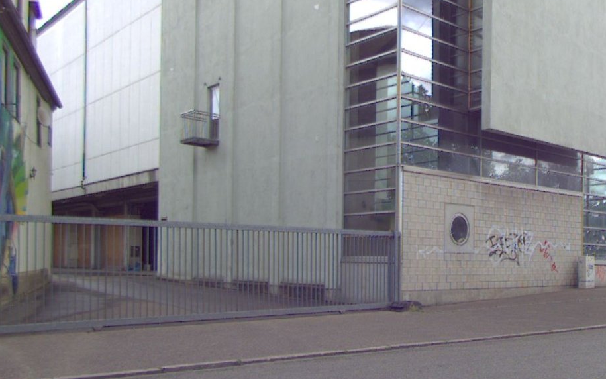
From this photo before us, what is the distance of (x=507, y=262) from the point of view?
798 inches

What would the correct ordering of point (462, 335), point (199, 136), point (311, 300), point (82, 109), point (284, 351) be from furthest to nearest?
point (82, 109), point (199, 136), point (311, 300), point (462, 335), point (284, 351)

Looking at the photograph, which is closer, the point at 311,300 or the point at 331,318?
the point at 331,318

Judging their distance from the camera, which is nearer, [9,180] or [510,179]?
[9,180]

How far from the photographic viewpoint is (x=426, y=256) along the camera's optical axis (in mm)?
17991

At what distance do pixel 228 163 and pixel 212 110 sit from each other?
91.5 inches

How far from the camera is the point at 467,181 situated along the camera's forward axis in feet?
63.1

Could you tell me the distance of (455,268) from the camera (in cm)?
1876

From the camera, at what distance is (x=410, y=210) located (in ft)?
58.2

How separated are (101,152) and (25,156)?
18.0 meters

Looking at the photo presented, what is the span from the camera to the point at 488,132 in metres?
20.0

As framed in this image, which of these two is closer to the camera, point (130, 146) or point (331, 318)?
point (331, 318)

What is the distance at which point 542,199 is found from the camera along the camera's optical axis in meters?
21.6

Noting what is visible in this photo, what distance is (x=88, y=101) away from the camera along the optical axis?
40.7m

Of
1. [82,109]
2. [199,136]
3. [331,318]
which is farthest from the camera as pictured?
[82,109]

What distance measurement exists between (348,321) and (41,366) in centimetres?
611

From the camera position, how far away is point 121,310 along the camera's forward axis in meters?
15.0

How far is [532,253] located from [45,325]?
15.1m

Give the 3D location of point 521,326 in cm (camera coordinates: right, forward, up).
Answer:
(431, 1225, -259)

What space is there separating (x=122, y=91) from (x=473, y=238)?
23.2 meters

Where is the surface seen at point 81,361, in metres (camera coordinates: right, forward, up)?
(-2.94, 9.18, -2.25)

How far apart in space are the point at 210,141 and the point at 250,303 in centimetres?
988

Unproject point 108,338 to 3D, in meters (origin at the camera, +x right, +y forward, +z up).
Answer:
(-3.09, 10.94, -2.32)
